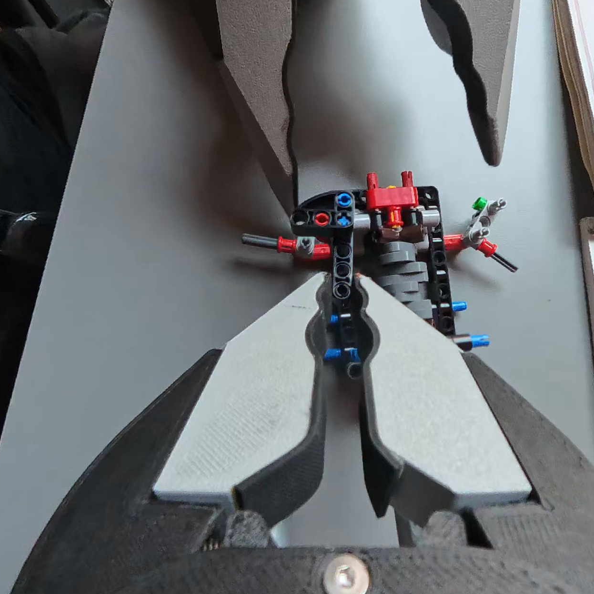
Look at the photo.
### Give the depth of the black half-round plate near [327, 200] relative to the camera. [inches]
5.9

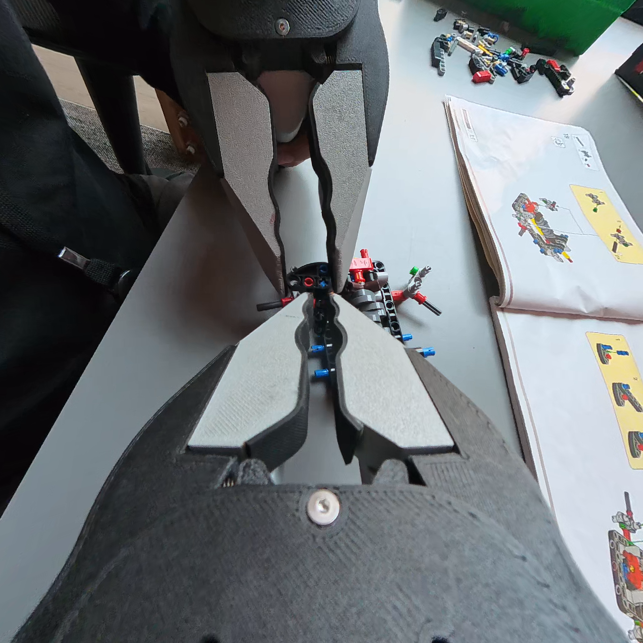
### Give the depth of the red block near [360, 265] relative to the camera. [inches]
7.0

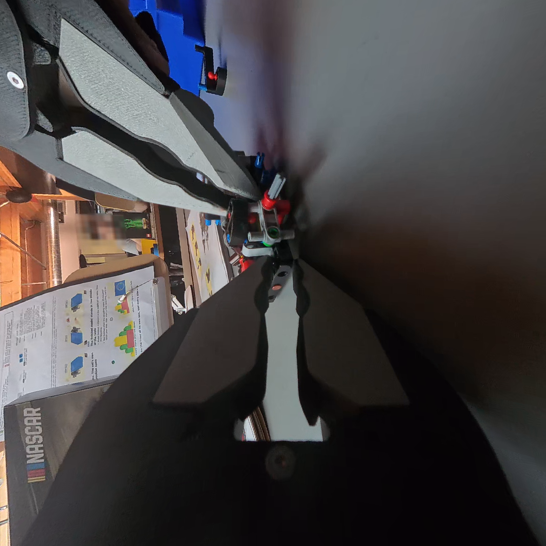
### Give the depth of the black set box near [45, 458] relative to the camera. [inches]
13.4

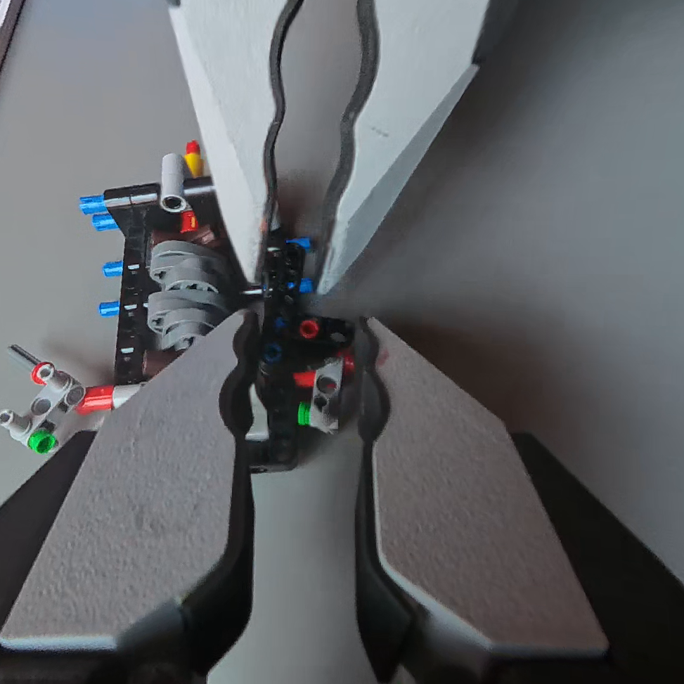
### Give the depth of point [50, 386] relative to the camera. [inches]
6.3

